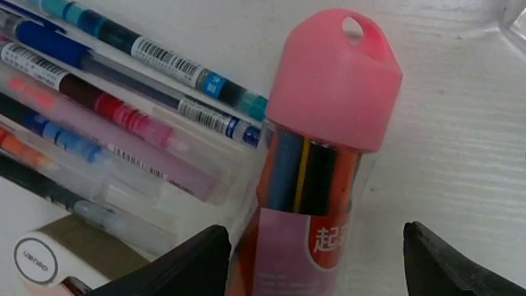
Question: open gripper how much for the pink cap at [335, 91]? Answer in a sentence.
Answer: Edge to edge, the pink cap at [335, 91] spans 40mm.

